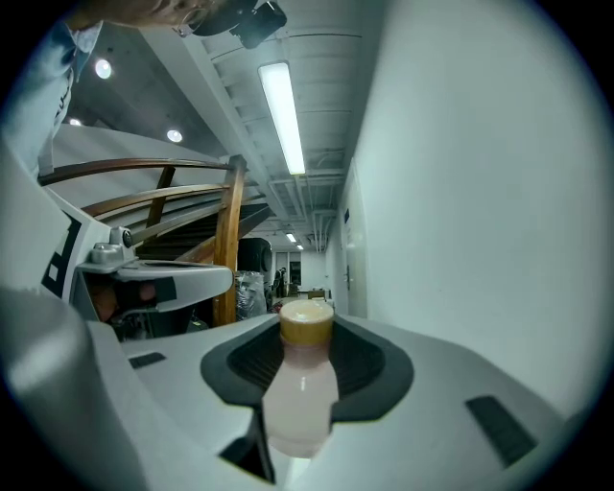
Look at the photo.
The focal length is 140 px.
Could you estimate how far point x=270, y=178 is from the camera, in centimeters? Around 179.3 centimeters.
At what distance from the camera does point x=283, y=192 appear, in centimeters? Around 215.8 centimeters.
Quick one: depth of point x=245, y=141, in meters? Around 1.146 meters.
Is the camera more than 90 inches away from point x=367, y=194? No.
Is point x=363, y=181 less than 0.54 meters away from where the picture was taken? No.
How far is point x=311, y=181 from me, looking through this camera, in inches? Around 70.0 inches.
